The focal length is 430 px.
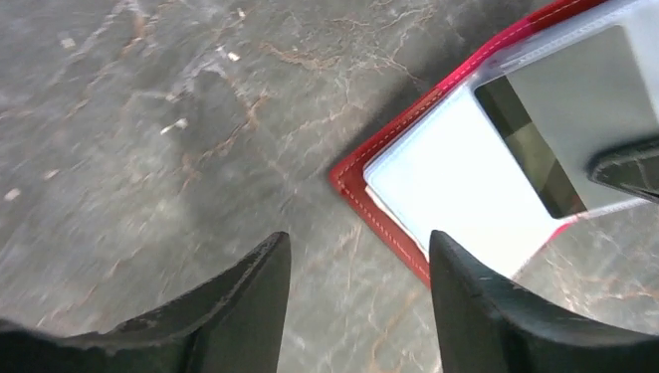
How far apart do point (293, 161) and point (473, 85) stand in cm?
7.9

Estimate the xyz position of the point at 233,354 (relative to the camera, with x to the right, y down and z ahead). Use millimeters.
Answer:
(-19, 33, 86)

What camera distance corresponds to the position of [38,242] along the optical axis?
0.161 meters

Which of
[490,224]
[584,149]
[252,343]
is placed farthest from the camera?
[490,224]

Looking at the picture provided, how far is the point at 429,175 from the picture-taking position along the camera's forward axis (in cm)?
17.9

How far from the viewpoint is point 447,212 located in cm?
18.6

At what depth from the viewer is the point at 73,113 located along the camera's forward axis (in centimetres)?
15.5

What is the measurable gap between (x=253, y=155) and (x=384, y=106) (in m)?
0.058

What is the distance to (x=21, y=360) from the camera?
0.129ft

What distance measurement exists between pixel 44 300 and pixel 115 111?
75 millimetres

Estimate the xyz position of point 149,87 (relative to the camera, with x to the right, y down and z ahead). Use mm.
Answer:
(-64, -36, 159)

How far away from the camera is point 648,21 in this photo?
5.09 inches

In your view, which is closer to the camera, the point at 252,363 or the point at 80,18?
the point at 252,363

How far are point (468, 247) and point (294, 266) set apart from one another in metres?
0.080

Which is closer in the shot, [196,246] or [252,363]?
[252,363]

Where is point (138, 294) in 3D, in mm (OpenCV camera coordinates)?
(-74, 42, 173)

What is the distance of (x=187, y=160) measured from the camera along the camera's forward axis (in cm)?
16.7

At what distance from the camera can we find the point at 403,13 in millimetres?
176

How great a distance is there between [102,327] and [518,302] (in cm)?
15.6

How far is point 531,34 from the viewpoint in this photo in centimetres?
15.9

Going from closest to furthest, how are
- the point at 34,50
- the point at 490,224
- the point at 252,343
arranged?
the point at 252,343
the point at 34,50
the point at 490,224

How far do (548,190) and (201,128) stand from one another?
0.151 meters

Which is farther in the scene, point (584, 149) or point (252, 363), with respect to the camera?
point (584, 149)
